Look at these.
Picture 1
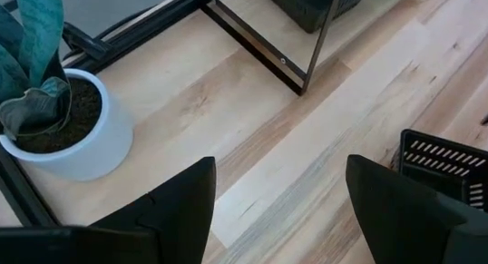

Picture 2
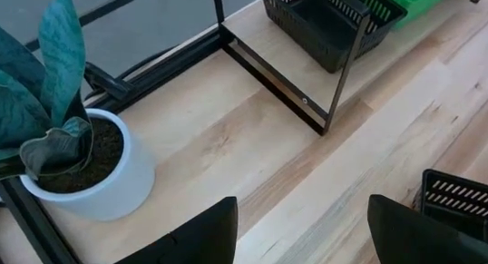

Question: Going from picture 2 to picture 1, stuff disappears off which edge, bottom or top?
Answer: top

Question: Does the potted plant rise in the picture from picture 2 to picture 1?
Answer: yes

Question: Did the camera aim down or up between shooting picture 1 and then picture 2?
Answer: up

